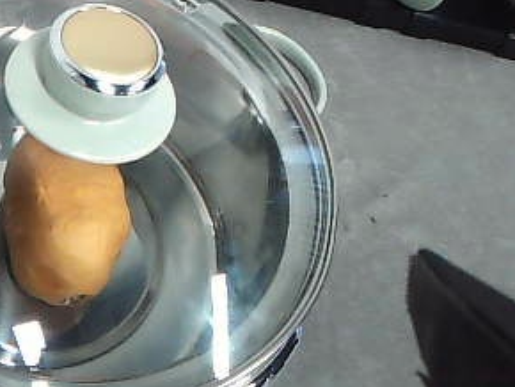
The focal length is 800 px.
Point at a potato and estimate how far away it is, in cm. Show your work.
Pixel: (66, 203)
Edges: (4, 207), (122, 249)
Apparent size = √((122 − 4)² + (249 − 207)²) = 125 px
True size ≈ 6.0 cm
Depth = focal length × true size ÷ apparent size = 800 × 6.0 ÷ 125 = 38.4 cm
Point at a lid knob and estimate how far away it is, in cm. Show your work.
Pixel: (89, 91)
Edges: (50, 26), (144, 153)
Apparent size = √((144 − 50)² + (153 − 26)²) = 158 px
True size ≈ 6.1 cm
Depth = focal length × true size ÷ apparent size = 800 × 6.1 ÷ 158 = 30.9 cm
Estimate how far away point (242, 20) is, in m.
0.422
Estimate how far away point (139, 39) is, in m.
0.316
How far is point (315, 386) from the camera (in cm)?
46.0
